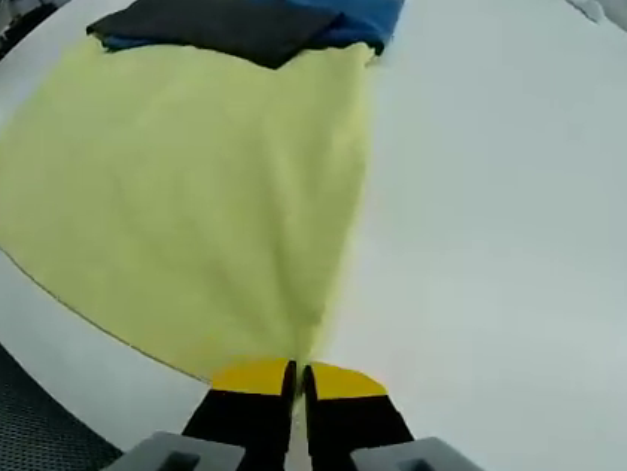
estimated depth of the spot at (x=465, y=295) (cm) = 13.4
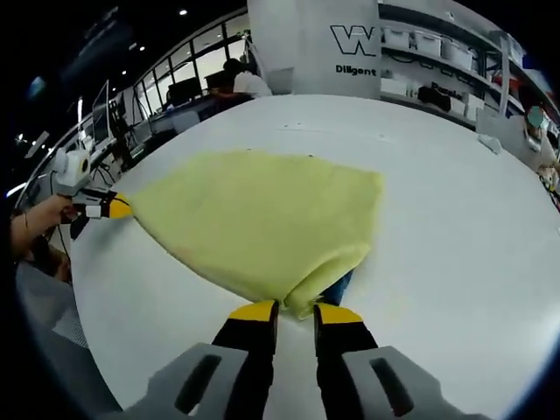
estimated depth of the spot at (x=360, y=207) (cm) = 18.4
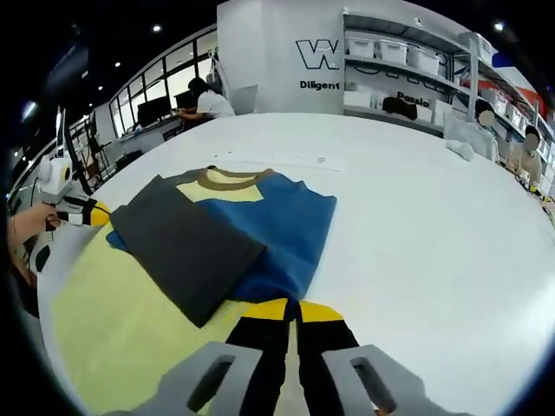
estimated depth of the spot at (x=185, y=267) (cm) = 14.3
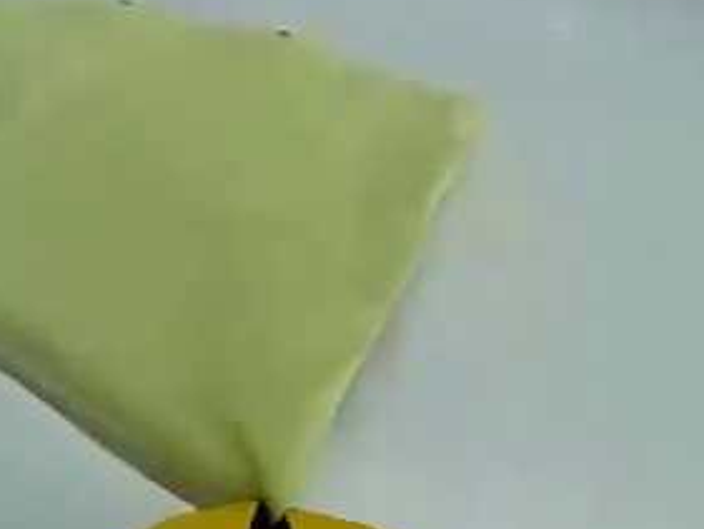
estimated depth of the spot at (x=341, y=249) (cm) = 16.9
